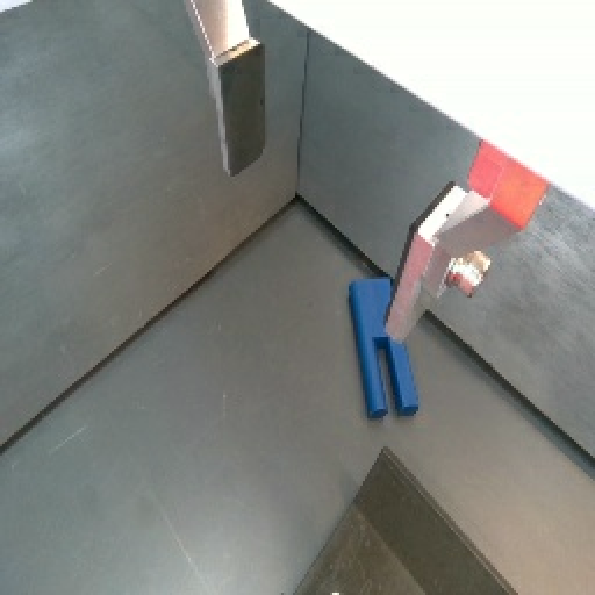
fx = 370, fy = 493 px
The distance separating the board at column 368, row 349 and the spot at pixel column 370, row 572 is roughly 12.6 centimeters.
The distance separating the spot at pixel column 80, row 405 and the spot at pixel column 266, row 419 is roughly 15.5 centimeters.
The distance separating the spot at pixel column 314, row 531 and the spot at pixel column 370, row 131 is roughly 28.2 centimeters.
